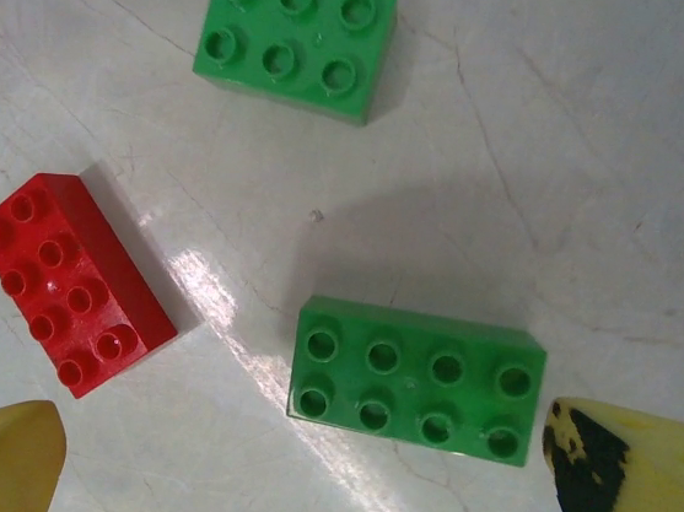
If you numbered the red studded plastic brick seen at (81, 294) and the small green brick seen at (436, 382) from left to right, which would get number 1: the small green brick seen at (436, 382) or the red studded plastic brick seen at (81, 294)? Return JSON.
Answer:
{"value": "the red studded plastic brick"}
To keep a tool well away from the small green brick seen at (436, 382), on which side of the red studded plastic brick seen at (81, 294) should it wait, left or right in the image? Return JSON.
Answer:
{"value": "left"}
